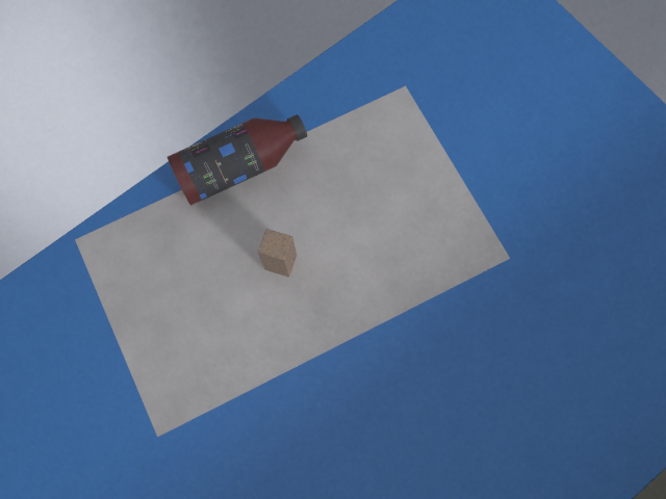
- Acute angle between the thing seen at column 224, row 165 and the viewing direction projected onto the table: 67°
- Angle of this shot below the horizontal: 73°
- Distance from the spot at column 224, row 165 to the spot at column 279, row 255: 13.3 cm
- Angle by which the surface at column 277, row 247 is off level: 0°
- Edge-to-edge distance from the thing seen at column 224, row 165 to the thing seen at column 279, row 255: 8.4 cm
